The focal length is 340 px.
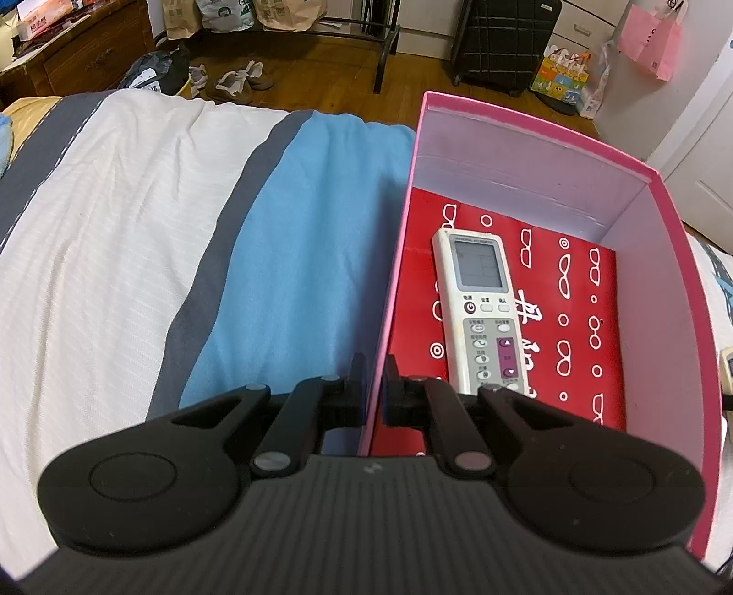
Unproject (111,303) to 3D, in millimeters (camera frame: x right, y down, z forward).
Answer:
(-210, 16, 220)

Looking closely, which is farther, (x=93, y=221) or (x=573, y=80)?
(x=573, y=80)

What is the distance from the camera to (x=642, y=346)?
204mm

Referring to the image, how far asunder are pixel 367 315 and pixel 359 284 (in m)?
0.025

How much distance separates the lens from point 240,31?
99.4 cm

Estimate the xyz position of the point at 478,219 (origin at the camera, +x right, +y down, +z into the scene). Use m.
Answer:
(0.085, -0.052, 0.261)

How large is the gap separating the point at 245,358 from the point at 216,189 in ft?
0.529

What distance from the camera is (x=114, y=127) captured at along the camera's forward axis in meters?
0.314

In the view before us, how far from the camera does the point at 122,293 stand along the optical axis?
225mm

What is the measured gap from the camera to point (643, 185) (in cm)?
21.6

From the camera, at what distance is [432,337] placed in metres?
0.207

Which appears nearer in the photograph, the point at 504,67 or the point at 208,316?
the point at 208,316

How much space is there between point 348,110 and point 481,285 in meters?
1.014

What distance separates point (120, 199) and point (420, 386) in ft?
1.092

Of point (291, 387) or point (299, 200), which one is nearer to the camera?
point (291, 387)

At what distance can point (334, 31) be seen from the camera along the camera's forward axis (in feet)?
4.101

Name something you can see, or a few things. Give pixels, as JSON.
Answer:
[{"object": "pink cardboard box", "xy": [678, 275]}]

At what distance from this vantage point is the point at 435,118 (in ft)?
0.727
